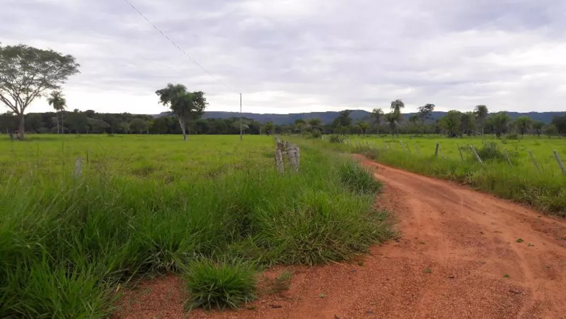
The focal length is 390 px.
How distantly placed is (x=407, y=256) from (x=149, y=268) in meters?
3.12

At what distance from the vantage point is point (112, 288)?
350 cm

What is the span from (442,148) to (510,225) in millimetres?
29163

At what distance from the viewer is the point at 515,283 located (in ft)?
13.3

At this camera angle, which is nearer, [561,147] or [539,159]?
[539,159]

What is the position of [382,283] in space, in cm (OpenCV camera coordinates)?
(105, 130, 408)

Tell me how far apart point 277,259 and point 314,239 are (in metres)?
0.56

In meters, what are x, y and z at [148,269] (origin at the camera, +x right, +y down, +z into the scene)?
(-1.42, 1.17, 4.09)

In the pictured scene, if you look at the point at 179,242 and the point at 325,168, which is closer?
the point at 179,242

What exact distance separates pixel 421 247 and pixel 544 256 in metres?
1.47

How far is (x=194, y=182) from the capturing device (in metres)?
6.08

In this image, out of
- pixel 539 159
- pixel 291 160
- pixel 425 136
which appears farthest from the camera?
pixel 425 136

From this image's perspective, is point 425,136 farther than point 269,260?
Yes

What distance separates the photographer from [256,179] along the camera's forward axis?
624 cm

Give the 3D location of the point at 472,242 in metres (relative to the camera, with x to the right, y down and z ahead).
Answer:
(2.71, 1.19, 5.52)

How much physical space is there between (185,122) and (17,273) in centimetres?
5435

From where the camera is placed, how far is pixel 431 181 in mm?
12266

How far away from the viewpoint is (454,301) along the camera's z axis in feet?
11.8

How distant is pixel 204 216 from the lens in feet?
15.6

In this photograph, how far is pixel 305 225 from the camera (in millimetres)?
4867

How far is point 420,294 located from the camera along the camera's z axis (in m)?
3.75

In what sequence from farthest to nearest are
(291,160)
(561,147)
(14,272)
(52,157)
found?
1. (561,147)
2. (52,157)
3. (291,160)
4. (14,272)

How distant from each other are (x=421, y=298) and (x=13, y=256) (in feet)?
11.8
